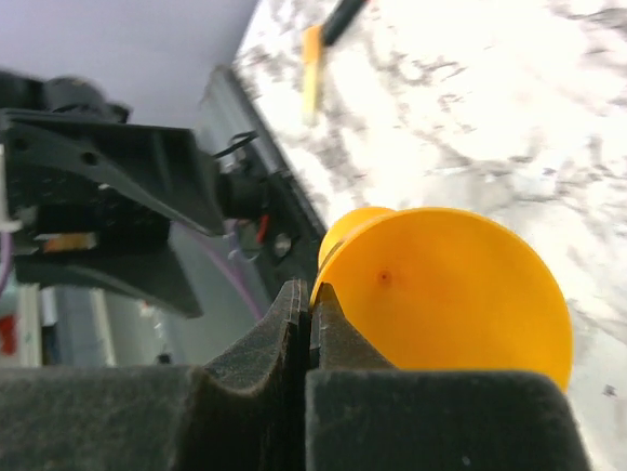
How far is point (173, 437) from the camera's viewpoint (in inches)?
1.24

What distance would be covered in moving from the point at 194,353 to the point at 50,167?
600mm

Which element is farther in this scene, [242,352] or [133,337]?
[133,337]

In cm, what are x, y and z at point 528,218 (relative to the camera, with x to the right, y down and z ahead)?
(16.2, -1.3, 31.3)

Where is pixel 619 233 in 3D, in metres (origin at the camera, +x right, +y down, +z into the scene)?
(0.199, -0.001, 0.264)

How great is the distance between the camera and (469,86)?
0.354 m

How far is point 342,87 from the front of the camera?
486 millimetres

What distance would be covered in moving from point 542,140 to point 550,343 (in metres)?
0.217

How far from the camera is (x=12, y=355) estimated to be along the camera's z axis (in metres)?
2.180

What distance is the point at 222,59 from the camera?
0.741 metres

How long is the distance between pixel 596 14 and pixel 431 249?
0.240 meters

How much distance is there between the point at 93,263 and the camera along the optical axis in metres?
0.282

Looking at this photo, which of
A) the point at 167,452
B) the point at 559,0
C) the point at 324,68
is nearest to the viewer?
the point at 167,452

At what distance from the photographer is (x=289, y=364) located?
8.2cm

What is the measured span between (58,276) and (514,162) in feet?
1.096

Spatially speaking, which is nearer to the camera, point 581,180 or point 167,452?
point 167,452

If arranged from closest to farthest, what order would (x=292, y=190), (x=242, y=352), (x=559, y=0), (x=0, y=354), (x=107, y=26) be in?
(x=242, y=352)
(x=559, y=0)
(x=292, y=190)
(x=107, y=26)
(x=0, y=354)

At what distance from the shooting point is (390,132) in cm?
42.4

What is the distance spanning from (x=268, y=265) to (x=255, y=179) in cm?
12.1

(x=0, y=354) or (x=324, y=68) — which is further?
(x=0, y=354)

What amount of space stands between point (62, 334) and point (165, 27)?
6.125ft

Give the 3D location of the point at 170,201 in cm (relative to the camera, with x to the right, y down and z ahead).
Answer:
(-7.8, -1.8, 23.5)

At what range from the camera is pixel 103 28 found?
0.632 metres
